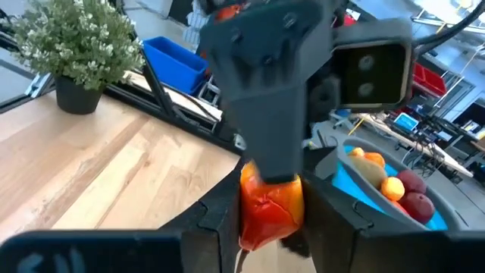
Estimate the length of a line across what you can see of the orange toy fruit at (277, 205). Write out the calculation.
True span ≈ 2.2 cm
Endpoints: (241, 205), (303, 206)
Apparent span = √((303 − 241)² + (206 − 205)²) = 62 px
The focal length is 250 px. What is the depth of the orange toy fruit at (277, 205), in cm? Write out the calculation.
Distance from the camera = focal length × true span / apparent span = 250 × 2.2 / 62 = 8.9 cm
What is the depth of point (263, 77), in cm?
10.5
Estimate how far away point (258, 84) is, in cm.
10.1
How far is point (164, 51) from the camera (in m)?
2.405
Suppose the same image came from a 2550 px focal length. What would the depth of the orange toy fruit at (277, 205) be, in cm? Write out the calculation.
Distance from the camera = focal length × true span / apparent span = 2550 × 2.2 / 62 = 90.5 cm
